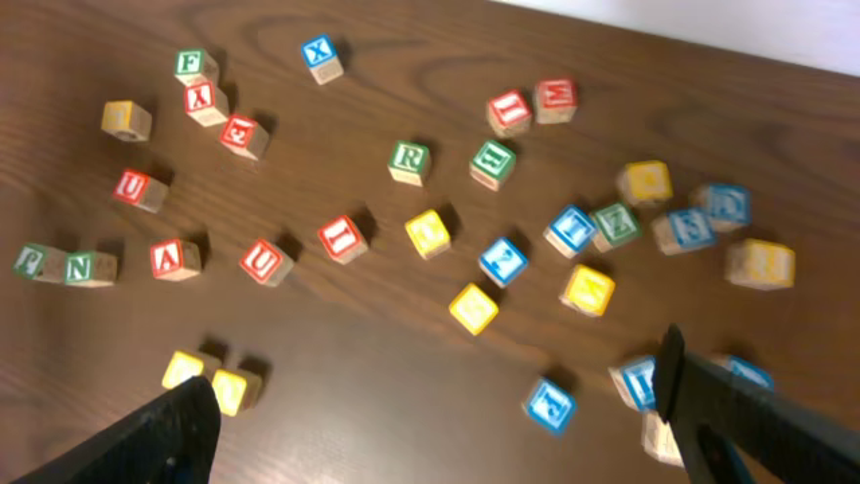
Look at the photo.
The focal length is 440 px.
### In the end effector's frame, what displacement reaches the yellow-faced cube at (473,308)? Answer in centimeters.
Right by 3.9 cm, then down by 13.3 cm, then forward by 23.8 cm

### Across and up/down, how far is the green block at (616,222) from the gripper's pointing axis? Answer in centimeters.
Right by 15.9 cm, then down by 6.8 cm

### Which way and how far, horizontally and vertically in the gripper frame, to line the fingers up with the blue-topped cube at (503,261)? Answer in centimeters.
Right by 6.4 cm, then down by 10.0 cm

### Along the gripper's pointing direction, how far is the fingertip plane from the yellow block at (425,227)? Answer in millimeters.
281 mm

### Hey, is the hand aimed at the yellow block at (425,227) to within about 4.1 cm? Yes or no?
No

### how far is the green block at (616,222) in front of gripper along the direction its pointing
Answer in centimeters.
26.9 cm

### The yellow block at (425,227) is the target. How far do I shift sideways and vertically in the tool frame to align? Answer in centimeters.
Left by 0.2 cm, then down by 7.8 cm

